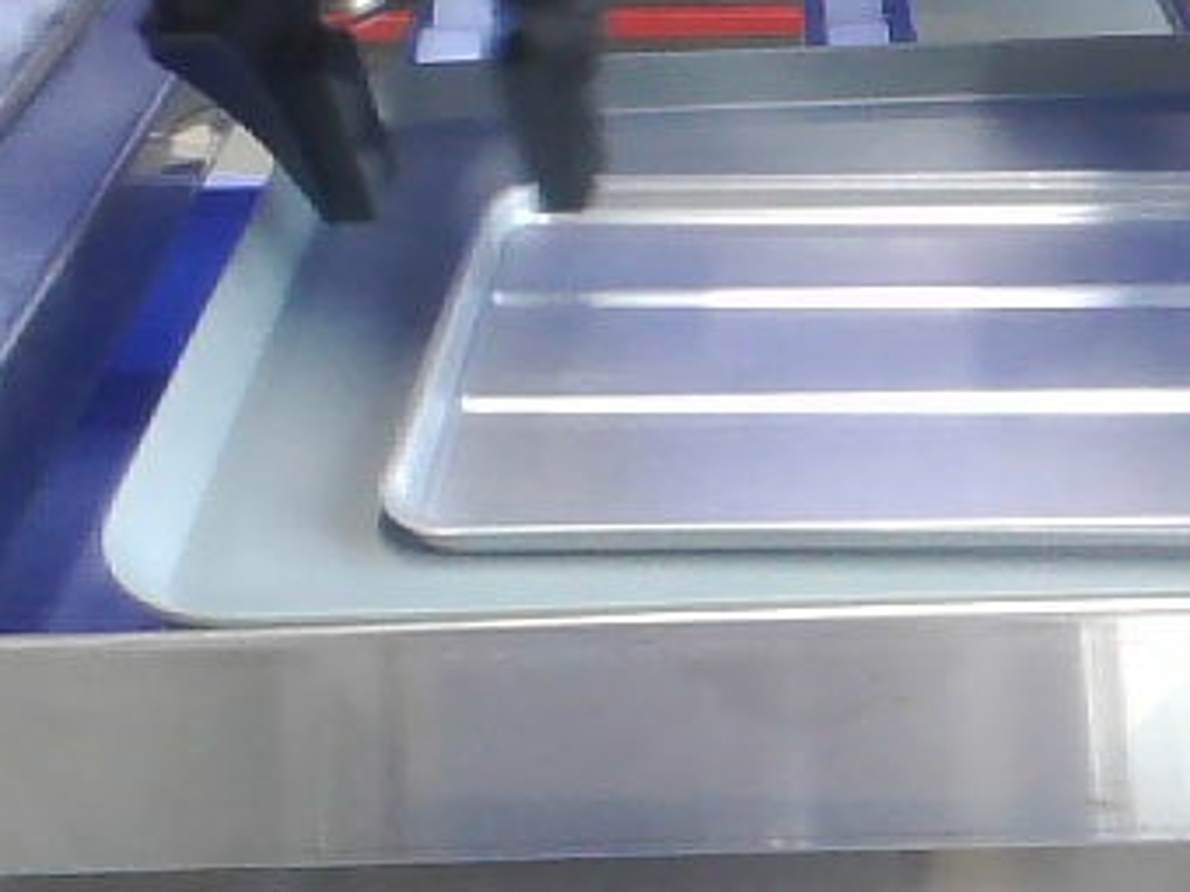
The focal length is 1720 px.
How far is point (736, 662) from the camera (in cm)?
32.9
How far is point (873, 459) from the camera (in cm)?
37.9
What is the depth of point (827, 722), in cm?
33.9
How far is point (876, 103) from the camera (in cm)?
54.4
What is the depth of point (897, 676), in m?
0.332
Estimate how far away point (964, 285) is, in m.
0.425
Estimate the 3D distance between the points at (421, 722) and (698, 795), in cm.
5.8
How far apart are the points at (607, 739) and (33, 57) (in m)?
0.427
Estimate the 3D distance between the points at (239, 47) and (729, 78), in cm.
20.2
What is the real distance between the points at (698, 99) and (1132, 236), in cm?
16.5
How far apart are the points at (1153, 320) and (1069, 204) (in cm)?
5.4
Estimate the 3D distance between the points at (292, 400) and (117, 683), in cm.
10.8
